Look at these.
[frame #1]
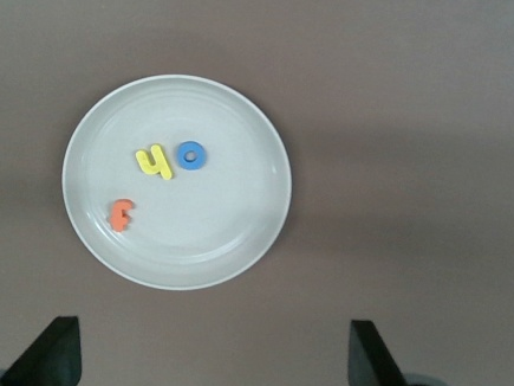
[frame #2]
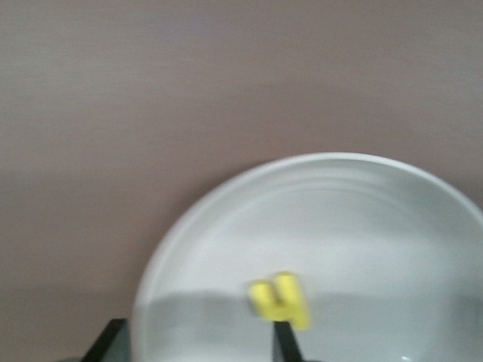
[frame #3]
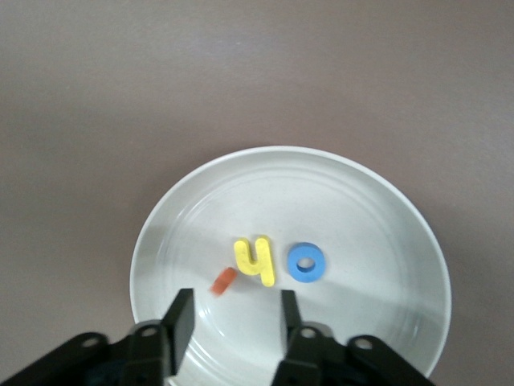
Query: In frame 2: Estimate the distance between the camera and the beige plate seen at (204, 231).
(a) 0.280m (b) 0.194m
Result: b
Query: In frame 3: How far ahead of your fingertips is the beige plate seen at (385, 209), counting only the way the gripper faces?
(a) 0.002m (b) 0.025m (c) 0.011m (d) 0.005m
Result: b
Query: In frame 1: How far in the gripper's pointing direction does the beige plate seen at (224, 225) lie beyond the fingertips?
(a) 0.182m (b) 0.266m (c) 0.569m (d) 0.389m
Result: b
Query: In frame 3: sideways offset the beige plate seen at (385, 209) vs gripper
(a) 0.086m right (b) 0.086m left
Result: a
